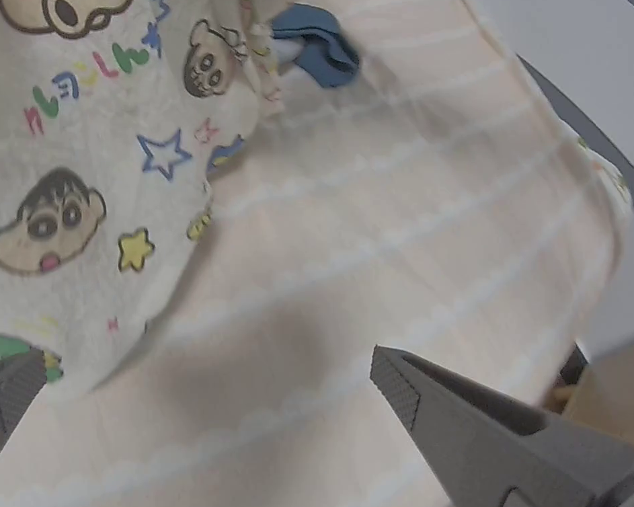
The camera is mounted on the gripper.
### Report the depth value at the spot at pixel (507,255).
The camera is 352 mm from the spot at pixel (507,255).

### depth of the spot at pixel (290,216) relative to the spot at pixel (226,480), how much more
About 95 mm further away.

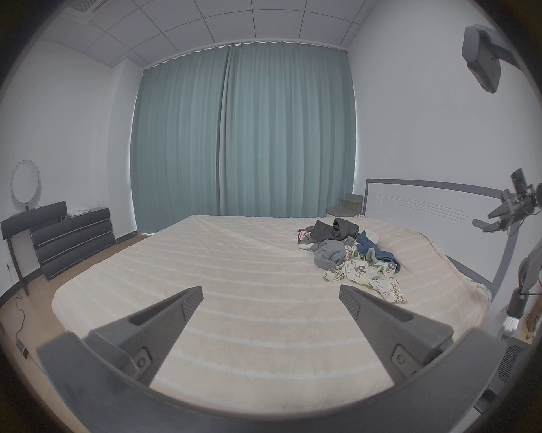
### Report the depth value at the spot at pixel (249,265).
The camera is 630 mm from the spot at pixel (249,265).

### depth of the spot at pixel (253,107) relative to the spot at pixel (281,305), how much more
About 1110 mm further away.

